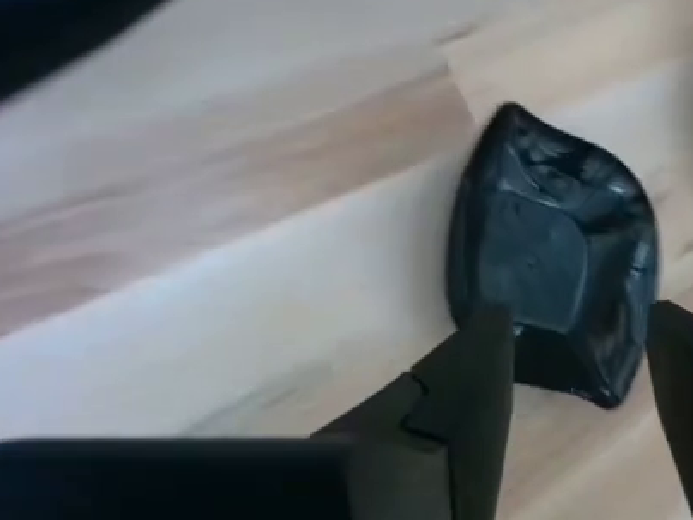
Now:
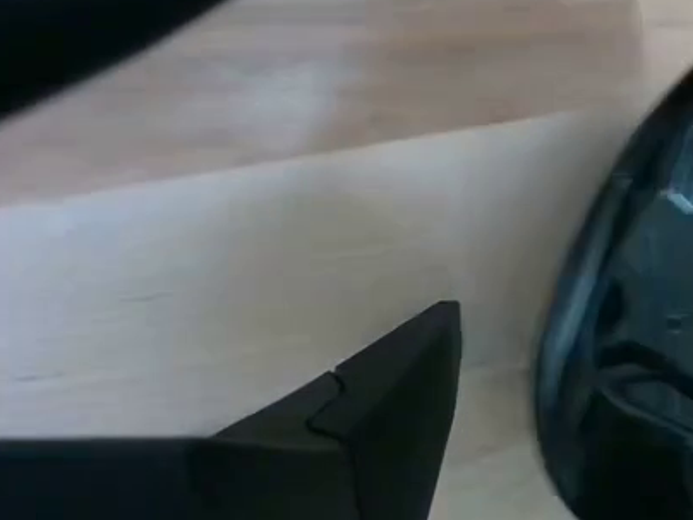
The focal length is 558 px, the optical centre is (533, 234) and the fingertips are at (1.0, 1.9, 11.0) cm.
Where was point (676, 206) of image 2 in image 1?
[513, 192]
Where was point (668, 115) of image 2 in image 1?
[483, 147]
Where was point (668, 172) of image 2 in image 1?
[489, 177]
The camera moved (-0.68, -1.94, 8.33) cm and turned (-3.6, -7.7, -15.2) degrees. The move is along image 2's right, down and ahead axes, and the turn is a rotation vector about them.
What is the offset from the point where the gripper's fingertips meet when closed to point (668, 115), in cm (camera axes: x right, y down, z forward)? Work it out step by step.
Match in image 1: (483, 147)
Lens distortion: small
With the camera's turn undone = (483, 147) rotated by (3.6, 7.7, 15.2) degrees = (587, 111)
Shift in x = 587 − 668 = -81 px
Pixels from centre = 587 − 533 = 54 px
Depth = (focal length × move right − pixels from centre × move ahead) ÷ shift = (558 × (-0.68) − 54 × 8.33) ÷ (-81) = (-379.44 − 449.82) ÷ (-81) = -829.26 ÷ (-81) = 10.2 cm
Right of the camera = (x − centre x) × depth ÷ focal length = (668 − 533) × 10.2 ÷ 558 = 2.5 cm
Down from the camera = (y − centre y) × depth ÷ focal length = (115 − 234) × 10.2 ÷ 558 = -2.2 cm
Offset = (right, down, depth) − fingertips = (2.5, -2.2, 10.2) − (1.0, 1.9, 11.0) = (1.5, -4.1, -0.8) cm
Would the fingertips close on that exact spot? no
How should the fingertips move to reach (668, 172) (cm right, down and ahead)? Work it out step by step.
Match in image 1: (489, 177)
Lens distortion: small
With the camera's turn undone = (489, 177) rotated by (3.6, 7.7, 15.2) degrees = (585, 142)
Shift in x = 585 − 668 = -83 px
Pixels from centre = 585 − 533 = 52 px
Depth = (focal length × move right − pixels from centre × move ahead) ÷ shift = (558 × (-0.68) − 52 × 8.33) ÷ (-83) = (-379.44 − 433.16) ÷ (-83) = -812.6 ÷ (-83) = 9.8 cm
Right of the camera = (x − centre x) × depth ÷ focal length = (668 − 533) × 9.8 ÷ 558 = 2.4 cm
Down from the camera = (y − centre y) × depth ÷ focal length = (172 − 234) × 9.8 ÷ 558 = -1.1 cm
Offset = (right, down, depth) − fingertips = (2.4, -1.1, 9.8) − (1.0, 1.9, 11.0) = (1.4, -3.0, -1.2) cm
Would the fingertips close on that exact spot? no
